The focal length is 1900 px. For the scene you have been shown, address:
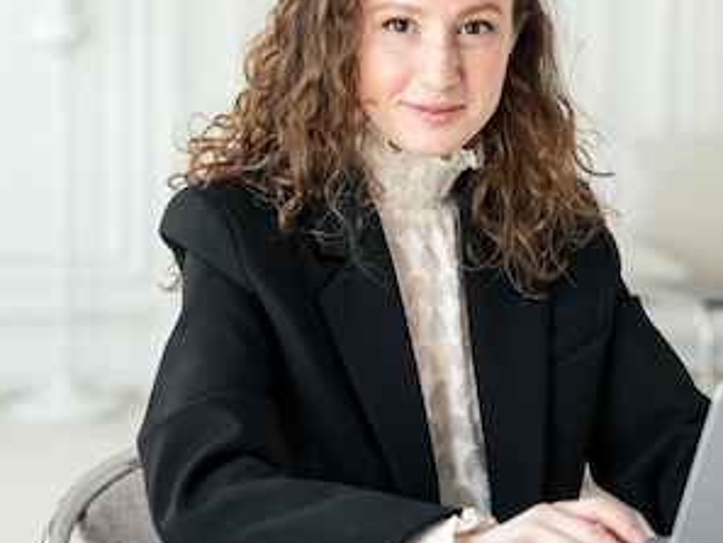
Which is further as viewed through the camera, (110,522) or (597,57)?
(597,57)

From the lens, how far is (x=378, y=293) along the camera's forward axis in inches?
69.9

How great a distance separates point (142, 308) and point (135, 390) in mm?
251

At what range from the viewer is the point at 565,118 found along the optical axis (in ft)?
6.60

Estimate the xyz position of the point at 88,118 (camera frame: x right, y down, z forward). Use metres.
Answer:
(-0.80, -0.45, 5.57)

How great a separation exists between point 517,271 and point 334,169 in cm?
21

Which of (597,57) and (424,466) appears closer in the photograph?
(424,466)

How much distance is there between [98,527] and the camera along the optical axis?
5.88ft

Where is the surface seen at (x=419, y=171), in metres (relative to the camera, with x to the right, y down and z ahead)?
(0.06, -0.10, 1.90)

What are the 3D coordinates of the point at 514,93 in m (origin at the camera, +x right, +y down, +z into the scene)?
(0.16, -0.19, 2.00)

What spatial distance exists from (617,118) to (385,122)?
4.22m

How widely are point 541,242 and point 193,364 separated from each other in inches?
16.4

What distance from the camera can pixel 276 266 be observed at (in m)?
1.75

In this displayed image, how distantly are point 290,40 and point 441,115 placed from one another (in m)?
0.21

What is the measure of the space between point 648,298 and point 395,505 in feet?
11.8

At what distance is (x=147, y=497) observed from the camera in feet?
5.49

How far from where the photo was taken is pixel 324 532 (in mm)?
1419

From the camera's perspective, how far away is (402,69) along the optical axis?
1.79 metres

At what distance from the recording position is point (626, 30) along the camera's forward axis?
593 centimetres

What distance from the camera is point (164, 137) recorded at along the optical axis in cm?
563

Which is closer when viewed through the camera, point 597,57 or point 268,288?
point 268,288
